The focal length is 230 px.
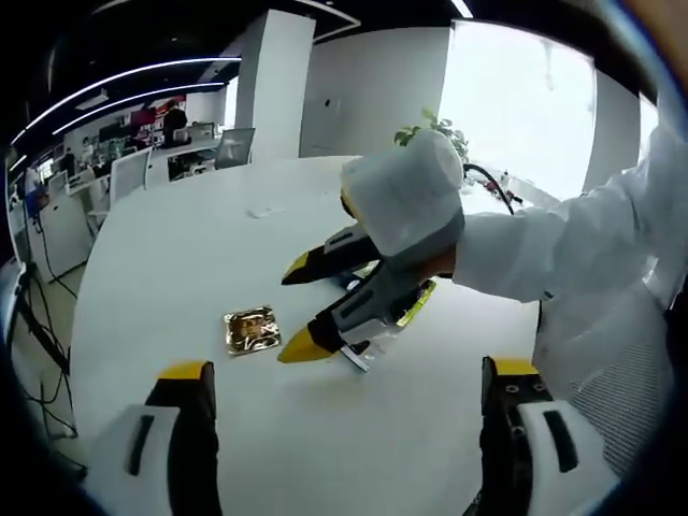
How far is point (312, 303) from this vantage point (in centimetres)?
28.6

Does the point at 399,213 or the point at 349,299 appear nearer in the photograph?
the point at 399,213

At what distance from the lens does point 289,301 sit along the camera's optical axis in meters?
0.284

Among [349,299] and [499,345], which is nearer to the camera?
[349,299]

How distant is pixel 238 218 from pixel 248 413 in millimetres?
410

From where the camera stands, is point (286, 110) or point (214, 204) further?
point (286, 110)

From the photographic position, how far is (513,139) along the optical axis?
5.357 ft

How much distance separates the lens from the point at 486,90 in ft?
5.179

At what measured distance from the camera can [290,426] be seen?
0.508 feet

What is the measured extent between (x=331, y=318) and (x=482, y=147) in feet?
8.425

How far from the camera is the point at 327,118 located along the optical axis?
2.951 metres

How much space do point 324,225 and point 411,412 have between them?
0.385 metres

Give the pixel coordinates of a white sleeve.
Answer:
(559,253)

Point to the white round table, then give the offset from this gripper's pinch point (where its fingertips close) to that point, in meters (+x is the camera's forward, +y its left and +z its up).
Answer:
(161, 269), offset (0.164, 0.315, 0.031)

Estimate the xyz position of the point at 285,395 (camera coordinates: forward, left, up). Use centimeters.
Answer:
(18.0, 6.0, -12.9)

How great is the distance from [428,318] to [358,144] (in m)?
3.019

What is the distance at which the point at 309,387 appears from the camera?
191mm

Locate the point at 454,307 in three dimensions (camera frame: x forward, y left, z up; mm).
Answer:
(306, -156, -74)

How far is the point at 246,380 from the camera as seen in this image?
18.4cm
